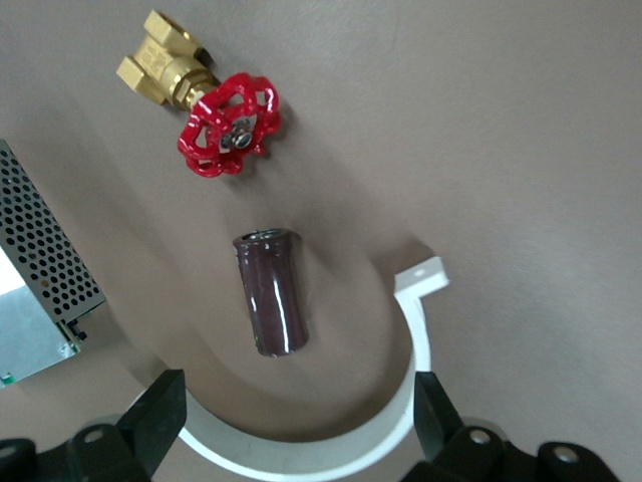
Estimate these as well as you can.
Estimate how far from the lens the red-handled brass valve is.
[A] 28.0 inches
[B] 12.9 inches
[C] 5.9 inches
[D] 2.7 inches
C
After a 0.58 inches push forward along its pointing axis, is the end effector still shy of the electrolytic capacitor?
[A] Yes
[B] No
A
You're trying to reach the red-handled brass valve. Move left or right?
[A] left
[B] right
A
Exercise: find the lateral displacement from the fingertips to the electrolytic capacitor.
left: 0.6 inches
